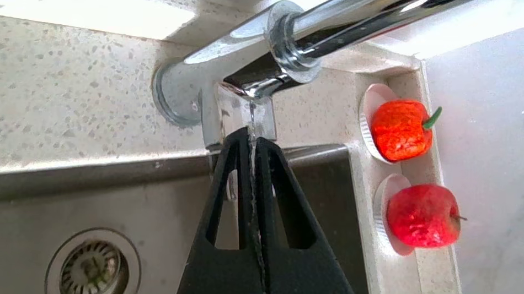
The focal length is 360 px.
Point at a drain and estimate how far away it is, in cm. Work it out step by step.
Position in the image: (92, 283)
Edge pixels: (46, 278), (139, 278)
Span in pixels = 139 - 46 = 93 px
Real span: about 11.4 cm
Depth = focal length * real span / span in pixels = 360 * 11.4 / 93 = 44.1 cm
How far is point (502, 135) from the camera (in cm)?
41.8
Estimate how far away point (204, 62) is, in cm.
21.3
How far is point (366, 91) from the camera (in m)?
0.441
